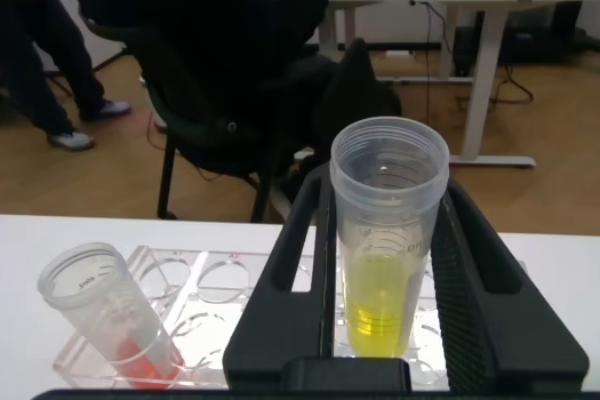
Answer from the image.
Measure the width of the test tube at 87,285 from the image. Measure in centimeters.
Around 3.1 cm
Let me know the depth of the test tube at 87,285. Measure in centimeters.
Around 15.8 cm
